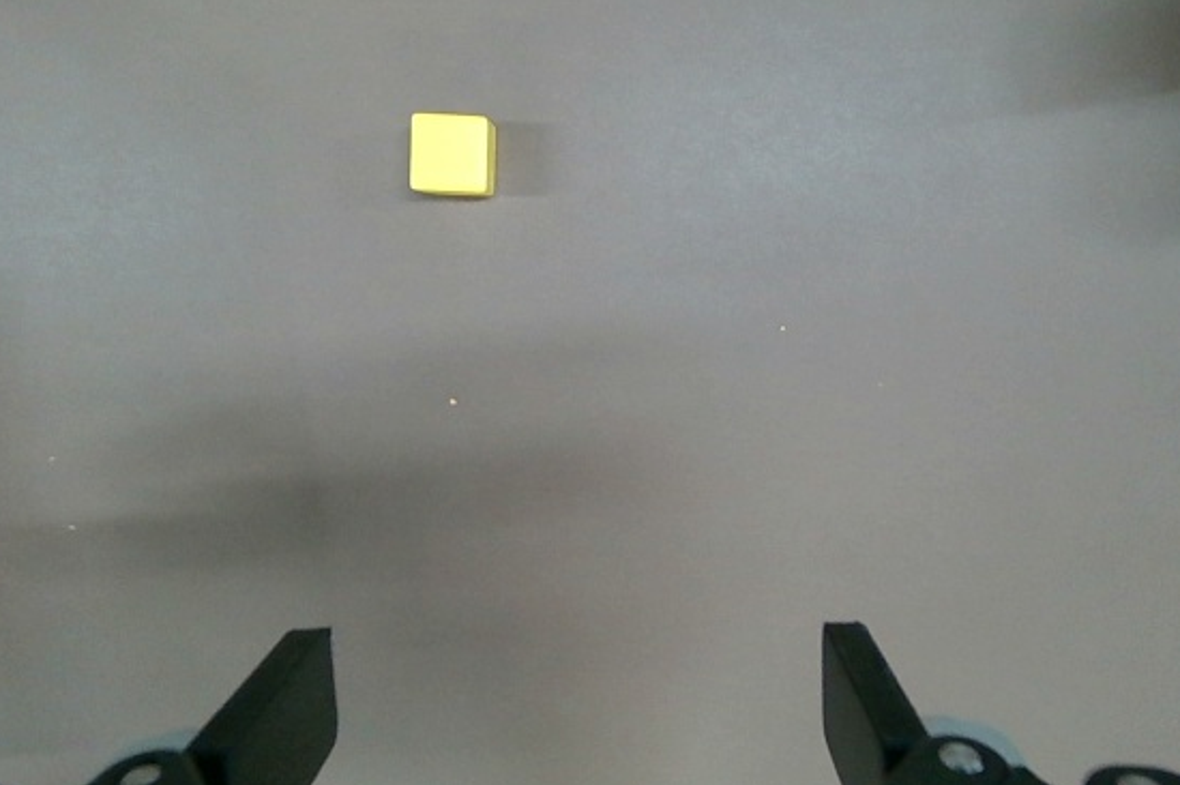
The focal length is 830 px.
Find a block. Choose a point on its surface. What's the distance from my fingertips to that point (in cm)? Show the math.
Where the fingertips would meet: pixel (579, 640), depth ≈ 16.4 cm
Block: pixel (453, 159), depth ≈ 54.1 cm
Ahead = object depth - fingertip depth = 54.1 - 16.4 = 37.7 cm
Right of the fingertips ≈ -10.7 cm
Down from the fingertips ≈ -17.6 cm
Straight-line distance = sqrt(ahead^2 + right^2 + down^2) = sqrt(37.7^2 + (-10.7)^2 + (-17.6)^2) = 43.0 cm
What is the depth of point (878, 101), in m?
0.58
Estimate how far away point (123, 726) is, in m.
0.65
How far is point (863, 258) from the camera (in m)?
0.59
